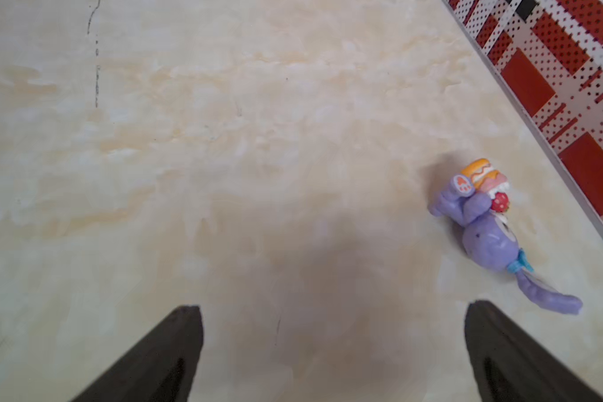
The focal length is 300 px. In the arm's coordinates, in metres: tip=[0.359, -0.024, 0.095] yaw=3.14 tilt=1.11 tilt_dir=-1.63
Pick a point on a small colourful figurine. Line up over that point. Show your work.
Small colourful figurine: at (471, 201)
Spot straight below the gripper: (313, 356)
Error right in the image ≈ 0.092 m
Error up in the image ≈ 0.074 m
Image right, in the arm's axes = (cos(yaw), sin(yaw)) = (cos(3.14), sin(3.14)) = (-1.000, 0.002)
Image up, in the arm's axes = (-sin(yaw), cos(yaw)) = (-0.002, -1.000)
Move = error right * image right + error up * image up = 0.092 * (-1.000, 0.002) + 0.074 * (-0.002, -1.000) = (-0.092, -0.074) m
Goal = tip + move = (0.359, -0.024) + (-0.092, -0.074) = (0.267, -0.098) m
Distance to move = sqrt((-0.092)^2 + (-0.074)^2) = 0.118 m
Already lined up (within 0.02 m)? 0.118 >= 0.02, so no
